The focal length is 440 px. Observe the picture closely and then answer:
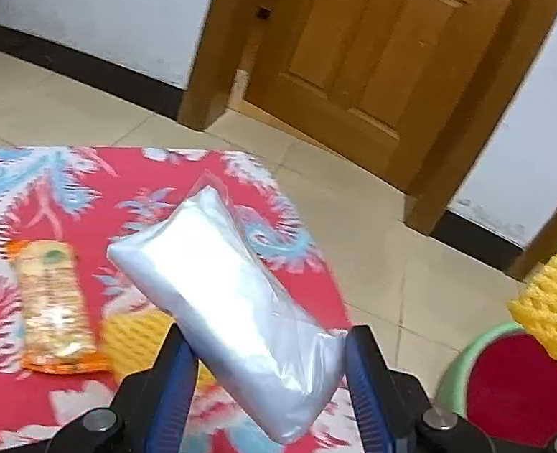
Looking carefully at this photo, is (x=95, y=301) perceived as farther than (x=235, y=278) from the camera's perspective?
Yes

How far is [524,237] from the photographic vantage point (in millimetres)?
1411

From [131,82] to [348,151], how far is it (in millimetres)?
865

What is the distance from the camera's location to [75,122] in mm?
1348

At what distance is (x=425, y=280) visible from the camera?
4.330ft

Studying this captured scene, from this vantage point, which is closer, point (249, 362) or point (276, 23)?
point (249, 362)

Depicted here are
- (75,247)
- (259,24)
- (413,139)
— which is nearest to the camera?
(75,247)

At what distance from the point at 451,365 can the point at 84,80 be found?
162.5 cm

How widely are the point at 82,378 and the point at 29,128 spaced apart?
1.307m

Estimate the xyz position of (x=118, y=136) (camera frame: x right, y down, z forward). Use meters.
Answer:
(-0.525, -0.294, 1.363)

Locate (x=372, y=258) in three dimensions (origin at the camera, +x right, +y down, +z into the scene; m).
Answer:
(0.284, 0.097, 1.311)

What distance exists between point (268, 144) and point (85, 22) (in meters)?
0.835

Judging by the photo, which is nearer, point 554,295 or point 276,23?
point 554,295

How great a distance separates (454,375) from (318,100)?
56.52 inches

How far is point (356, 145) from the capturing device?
65.73 inches

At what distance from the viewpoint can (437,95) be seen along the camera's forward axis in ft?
4.717

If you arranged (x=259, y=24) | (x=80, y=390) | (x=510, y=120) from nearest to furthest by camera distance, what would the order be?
(x=80, y=390), (x=510, y=120), (x=259, y=24)

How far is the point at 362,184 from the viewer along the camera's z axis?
1618 millimetres

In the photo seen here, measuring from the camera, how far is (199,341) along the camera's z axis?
10.7cm

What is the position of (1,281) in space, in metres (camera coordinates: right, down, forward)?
(-0.185, 0.037, 0.253)

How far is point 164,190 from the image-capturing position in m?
0.379

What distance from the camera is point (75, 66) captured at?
4.931 ft

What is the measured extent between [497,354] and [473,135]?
101.7cm
